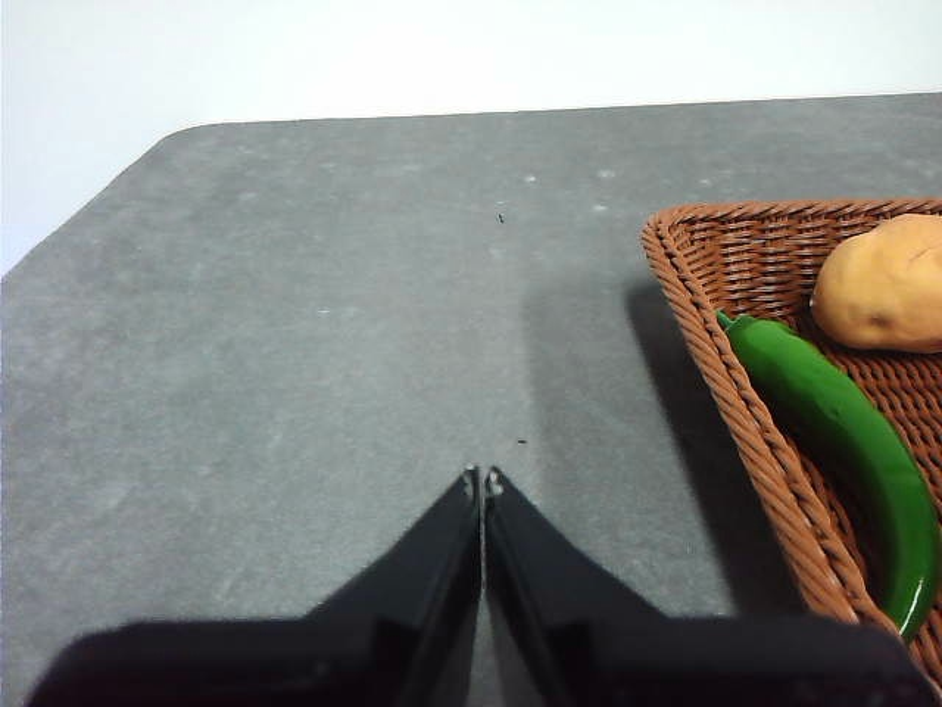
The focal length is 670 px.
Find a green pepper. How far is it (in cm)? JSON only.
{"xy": [847, 433], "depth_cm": 25.2}
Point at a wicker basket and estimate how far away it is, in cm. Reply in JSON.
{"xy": [704, 326], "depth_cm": 26.7}
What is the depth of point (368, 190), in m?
0.562
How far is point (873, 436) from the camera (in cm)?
24.5
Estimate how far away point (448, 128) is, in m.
0.693
